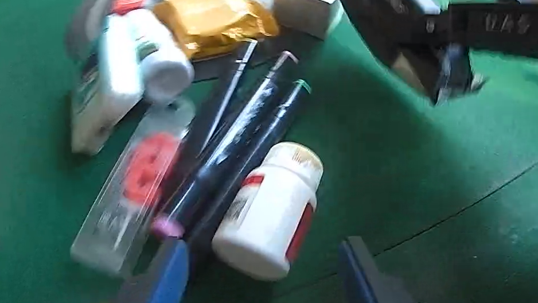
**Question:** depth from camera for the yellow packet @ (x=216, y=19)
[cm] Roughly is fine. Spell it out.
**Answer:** twenty-three centimetres

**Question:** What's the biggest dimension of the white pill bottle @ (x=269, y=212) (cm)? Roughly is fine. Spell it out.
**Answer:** six centimetres

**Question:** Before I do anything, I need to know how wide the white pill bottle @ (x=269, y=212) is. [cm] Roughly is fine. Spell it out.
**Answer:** three centimetres

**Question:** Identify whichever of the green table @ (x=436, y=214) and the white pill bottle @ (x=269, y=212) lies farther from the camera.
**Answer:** the green table

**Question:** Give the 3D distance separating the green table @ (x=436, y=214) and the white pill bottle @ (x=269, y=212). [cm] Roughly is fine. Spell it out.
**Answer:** ten centimetres

